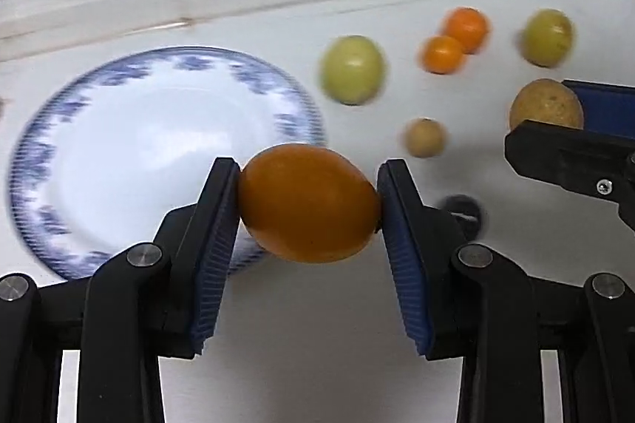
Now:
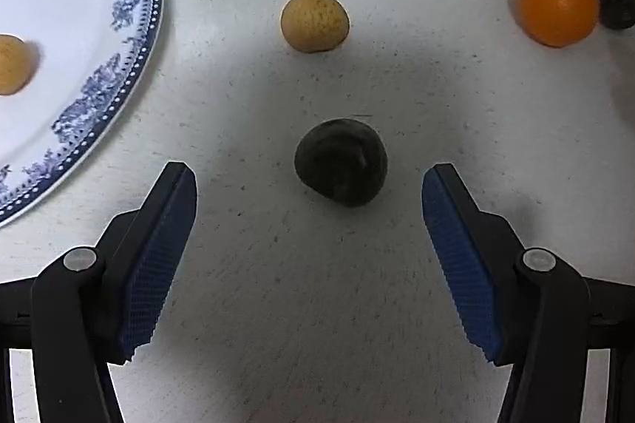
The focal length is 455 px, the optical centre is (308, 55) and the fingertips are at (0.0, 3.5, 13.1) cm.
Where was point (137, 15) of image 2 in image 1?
[303, 133]
